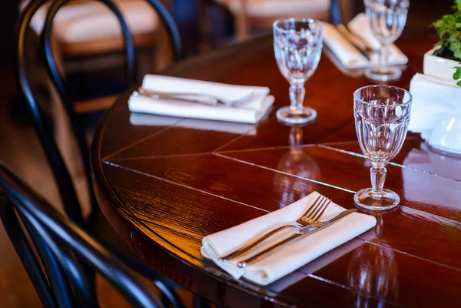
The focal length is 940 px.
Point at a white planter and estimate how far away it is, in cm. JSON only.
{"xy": [439, 66], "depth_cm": 139.7}
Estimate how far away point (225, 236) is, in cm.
113.1
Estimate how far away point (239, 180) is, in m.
1.307
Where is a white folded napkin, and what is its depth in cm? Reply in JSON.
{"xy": [290, 250], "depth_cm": 112.0}
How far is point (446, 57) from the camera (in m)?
1.400
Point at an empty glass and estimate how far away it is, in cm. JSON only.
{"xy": [379, 138], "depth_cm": 120.9}
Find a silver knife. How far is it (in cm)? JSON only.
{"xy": [295, 236], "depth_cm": 114.5}
